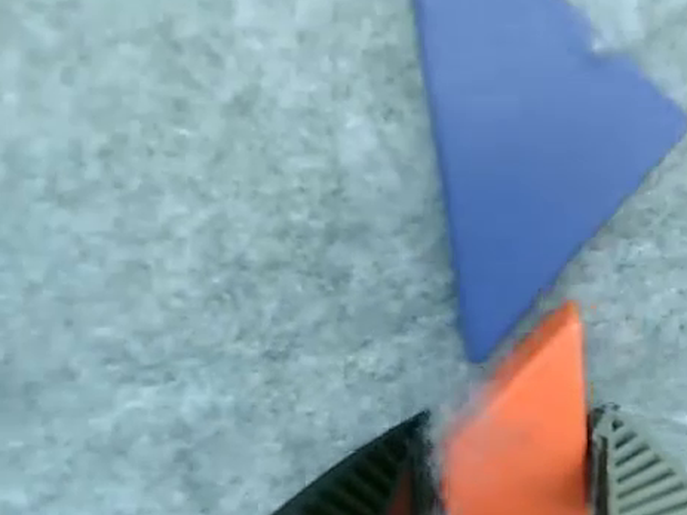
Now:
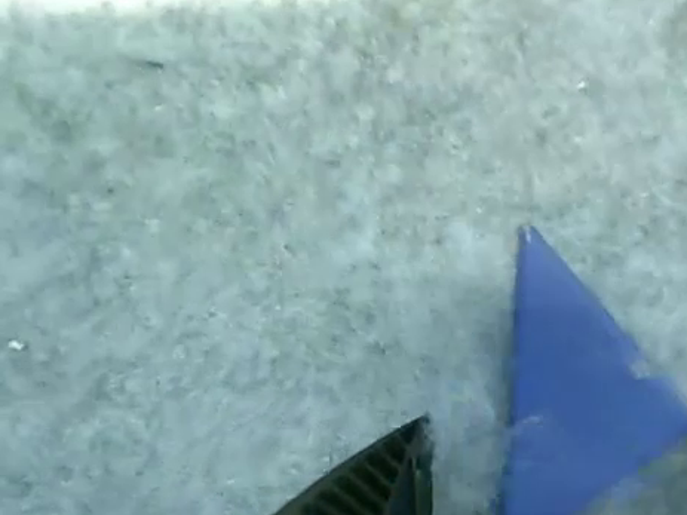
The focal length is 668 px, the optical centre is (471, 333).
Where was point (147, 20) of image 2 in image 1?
out of view
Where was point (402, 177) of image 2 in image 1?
out of view
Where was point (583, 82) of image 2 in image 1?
out of view
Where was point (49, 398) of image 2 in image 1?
out of view
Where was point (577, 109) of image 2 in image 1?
out of view
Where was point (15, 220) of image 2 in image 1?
out of view
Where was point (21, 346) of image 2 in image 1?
out of view
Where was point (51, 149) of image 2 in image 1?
out of view
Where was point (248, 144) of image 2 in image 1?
out of view
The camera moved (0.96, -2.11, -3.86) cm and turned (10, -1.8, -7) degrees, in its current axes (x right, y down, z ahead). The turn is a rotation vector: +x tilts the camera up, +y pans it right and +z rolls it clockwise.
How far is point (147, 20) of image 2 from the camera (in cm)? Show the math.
Match in image 1: out of view, so can't triangulate
Estimated depth ~ 10.8 cm
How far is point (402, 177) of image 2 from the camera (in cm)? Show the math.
Match in image 1: out of view, so can't triangulate
Estimated depth ~ 11.3 cm
